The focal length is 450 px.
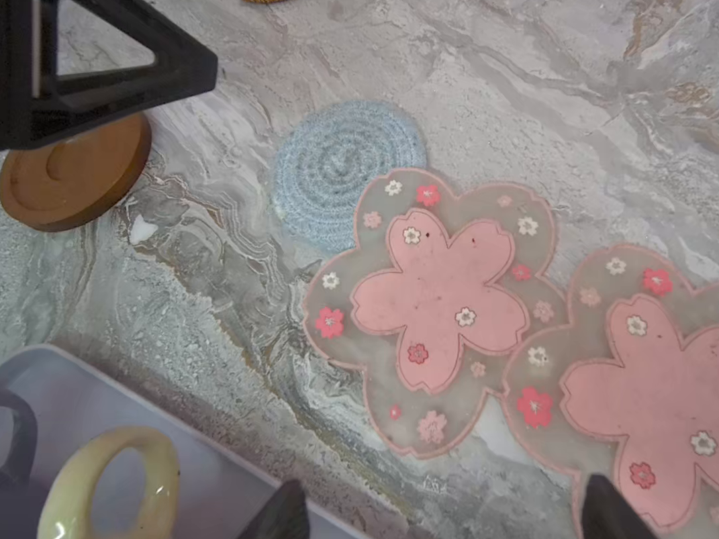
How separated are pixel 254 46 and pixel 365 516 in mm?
330

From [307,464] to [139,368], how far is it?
0.122m

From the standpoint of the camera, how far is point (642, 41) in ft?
0.896

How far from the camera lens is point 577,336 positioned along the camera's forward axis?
222mm

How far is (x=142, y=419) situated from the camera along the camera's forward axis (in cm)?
28.1

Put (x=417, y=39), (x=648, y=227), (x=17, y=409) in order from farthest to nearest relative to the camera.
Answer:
(x=417, y=39), (x=17, y=409), (x=648, y=227)

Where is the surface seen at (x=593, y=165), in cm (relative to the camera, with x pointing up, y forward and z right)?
(5.9, 25.4, 14.3)

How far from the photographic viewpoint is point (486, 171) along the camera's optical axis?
27.6 centimetres

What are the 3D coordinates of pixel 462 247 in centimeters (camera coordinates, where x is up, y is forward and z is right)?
(1.2, 26.0, 6.2)

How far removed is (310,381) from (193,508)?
0.079 m

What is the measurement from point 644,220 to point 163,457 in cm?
26.7

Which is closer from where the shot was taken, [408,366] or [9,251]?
[408,366]

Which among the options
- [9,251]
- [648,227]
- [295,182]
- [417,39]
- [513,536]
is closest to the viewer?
[513,536]

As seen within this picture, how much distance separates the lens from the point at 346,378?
257mm

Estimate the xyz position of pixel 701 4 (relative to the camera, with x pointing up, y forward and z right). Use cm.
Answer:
(17.3, 26.9, 23.7)

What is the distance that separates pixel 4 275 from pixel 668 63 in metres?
0.469

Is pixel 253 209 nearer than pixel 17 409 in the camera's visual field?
No

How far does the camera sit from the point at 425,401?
0.237 meters

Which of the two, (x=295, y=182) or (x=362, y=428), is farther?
(x=295, y=182)

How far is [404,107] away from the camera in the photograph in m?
0.313

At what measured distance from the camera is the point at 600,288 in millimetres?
226

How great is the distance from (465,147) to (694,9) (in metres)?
0.186

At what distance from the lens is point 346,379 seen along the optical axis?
10.13 inches
